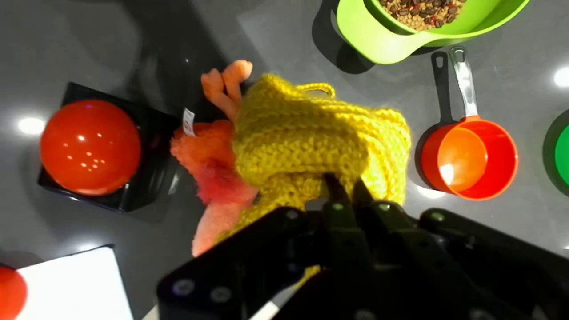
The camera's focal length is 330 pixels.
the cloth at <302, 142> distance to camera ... 17.1 cm
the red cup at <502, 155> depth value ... 37.9 cm
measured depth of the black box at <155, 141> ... 34.0 cm
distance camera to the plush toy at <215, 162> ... 33.4 cm
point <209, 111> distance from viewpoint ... 39.5 cm
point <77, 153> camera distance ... 28.5 cm
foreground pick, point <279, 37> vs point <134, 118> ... Point <134, 118>
